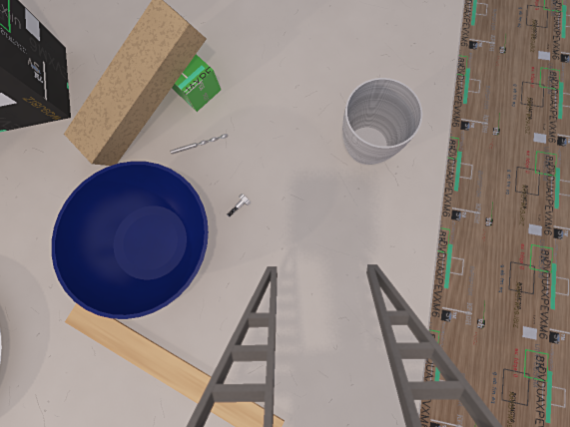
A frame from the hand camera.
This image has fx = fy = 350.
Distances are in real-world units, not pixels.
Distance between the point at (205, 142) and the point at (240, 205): 7.1cm
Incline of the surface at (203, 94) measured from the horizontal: 90°
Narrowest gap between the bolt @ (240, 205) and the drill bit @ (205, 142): 5.8cm
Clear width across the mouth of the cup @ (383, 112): 5.4cm
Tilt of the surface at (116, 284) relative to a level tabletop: 47°
